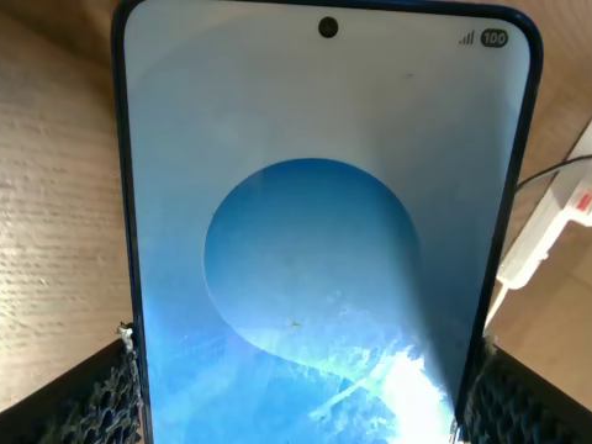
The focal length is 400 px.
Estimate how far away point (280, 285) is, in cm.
7.8
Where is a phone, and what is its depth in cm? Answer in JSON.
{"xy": [324, 117], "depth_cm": 6.9}
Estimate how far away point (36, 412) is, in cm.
6.3
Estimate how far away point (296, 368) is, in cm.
8.3
